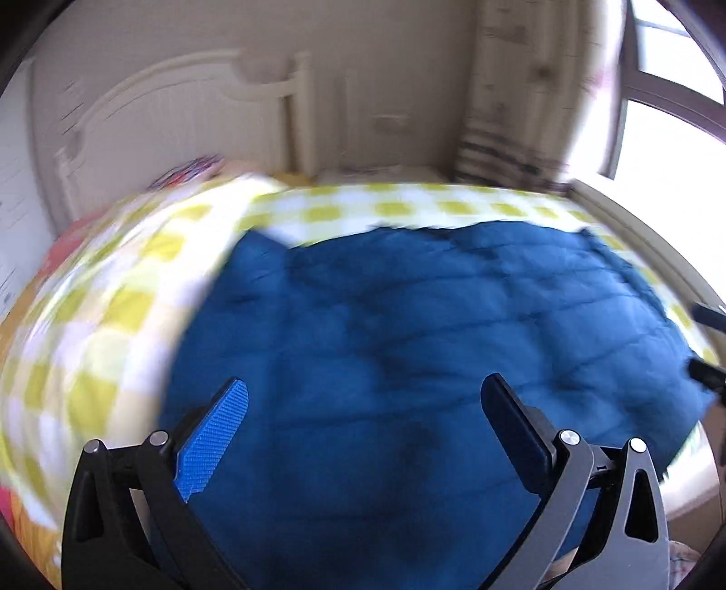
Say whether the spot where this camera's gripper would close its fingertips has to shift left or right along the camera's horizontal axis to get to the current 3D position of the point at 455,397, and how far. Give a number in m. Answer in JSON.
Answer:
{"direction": "right", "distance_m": 0.055}

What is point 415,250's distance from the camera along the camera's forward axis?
24.7cm

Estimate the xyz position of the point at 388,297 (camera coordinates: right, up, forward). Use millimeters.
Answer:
(18, 2, 215)

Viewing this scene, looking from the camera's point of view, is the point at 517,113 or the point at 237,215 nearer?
the point at 237,215

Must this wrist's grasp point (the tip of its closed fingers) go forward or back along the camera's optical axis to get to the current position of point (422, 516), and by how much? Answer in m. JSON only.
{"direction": "back", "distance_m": 0.025}

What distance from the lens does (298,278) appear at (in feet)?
0.765

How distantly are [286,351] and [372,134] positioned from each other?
1.177 meters

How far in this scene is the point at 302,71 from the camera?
31.80 inches

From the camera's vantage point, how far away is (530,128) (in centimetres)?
65.7

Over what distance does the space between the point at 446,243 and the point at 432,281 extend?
59 mm

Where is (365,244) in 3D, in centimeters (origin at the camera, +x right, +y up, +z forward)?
(-0.1, 5.1, 25.5)

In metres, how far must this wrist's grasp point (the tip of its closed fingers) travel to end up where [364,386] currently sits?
0.038

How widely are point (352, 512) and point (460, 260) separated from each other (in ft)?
0.697

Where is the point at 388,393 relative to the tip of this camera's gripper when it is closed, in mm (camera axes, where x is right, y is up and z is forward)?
(14, -21, 31)

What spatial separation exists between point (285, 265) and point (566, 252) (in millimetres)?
302

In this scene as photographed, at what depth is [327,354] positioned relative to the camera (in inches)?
7.18

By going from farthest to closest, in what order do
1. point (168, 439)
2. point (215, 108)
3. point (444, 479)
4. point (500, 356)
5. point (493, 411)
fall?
point (215, 108)
point (500, 356)
point (444, 479)
point (493, 411)
point (168, 439)

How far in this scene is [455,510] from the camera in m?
0.106

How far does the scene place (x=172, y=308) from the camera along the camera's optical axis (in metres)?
0.224

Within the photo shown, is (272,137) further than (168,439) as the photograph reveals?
Yes

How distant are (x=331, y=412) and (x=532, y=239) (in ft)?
0.863

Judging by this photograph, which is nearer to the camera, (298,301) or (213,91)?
(298,301)

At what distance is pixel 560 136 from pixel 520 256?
1.955 feet

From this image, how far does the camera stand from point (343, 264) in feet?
0.789

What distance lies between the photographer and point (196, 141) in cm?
90.2

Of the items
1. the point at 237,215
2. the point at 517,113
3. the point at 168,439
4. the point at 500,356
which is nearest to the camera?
the point at 168,439

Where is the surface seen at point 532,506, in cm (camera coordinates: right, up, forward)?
(9.0, -11.1, 9.9)
